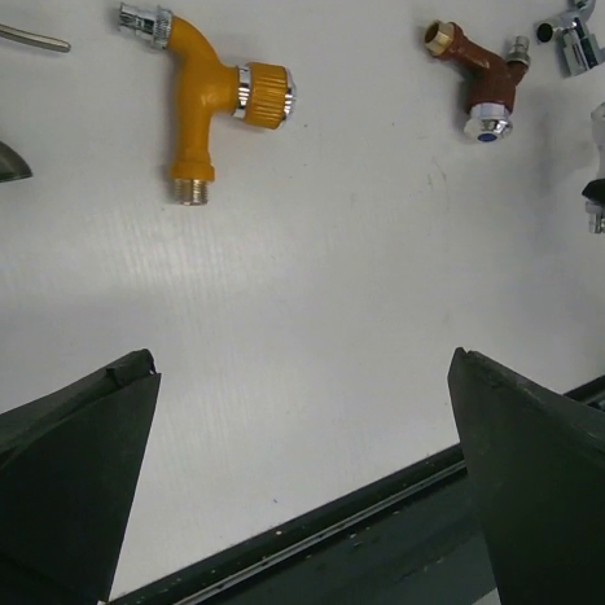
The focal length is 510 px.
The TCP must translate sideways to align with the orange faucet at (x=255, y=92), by 3.0 cm to the left.
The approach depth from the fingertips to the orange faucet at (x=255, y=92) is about 20.5 cm.
